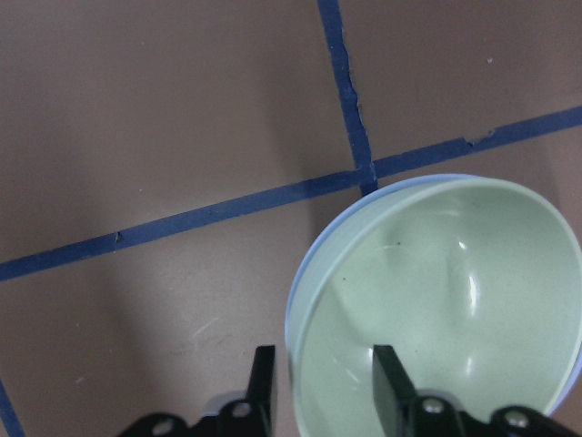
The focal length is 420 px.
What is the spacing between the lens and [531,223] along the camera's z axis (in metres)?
0.187

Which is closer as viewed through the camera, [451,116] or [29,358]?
[451,116]

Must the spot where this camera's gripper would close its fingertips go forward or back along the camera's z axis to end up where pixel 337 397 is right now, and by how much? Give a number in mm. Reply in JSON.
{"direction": "forward", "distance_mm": 43}

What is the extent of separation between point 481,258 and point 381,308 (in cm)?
5.6

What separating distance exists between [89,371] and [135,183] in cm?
11.6

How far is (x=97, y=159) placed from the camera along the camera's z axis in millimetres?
225

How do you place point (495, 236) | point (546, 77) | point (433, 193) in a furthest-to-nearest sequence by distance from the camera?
point (546, 77) > point (495, 236) > point (433, 193)

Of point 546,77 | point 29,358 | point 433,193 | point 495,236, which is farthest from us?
point 29,358

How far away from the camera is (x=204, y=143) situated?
224mm

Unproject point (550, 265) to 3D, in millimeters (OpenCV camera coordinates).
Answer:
(114, 21, 187)

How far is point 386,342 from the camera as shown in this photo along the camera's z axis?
22.6cm

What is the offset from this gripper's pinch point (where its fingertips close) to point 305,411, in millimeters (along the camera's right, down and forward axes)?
(-7, 25, 21)

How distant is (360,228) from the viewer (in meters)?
0.176

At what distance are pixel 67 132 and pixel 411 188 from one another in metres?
0.178

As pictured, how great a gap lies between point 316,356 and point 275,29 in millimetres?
164

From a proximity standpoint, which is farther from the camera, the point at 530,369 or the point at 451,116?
the point at 451,116

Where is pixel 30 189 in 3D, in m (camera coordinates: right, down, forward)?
(-0.142, -0.016, 0.228)

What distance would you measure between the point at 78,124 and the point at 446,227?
19.6 cm

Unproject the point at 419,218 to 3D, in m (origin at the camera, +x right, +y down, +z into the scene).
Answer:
(0.062, 0.000, 0.208)

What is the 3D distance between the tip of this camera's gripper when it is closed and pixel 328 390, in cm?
4.8

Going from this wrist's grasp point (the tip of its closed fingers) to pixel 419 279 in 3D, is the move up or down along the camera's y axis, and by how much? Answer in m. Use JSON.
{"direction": "up", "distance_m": 0.026}

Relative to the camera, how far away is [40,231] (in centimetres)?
23.2

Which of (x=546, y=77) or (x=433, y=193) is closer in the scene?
(x=433, y=193)

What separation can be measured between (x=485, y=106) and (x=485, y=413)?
0.504ft

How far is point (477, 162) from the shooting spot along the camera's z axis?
0.744 feet

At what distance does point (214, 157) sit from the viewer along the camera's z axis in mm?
226

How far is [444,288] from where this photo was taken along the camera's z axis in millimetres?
221
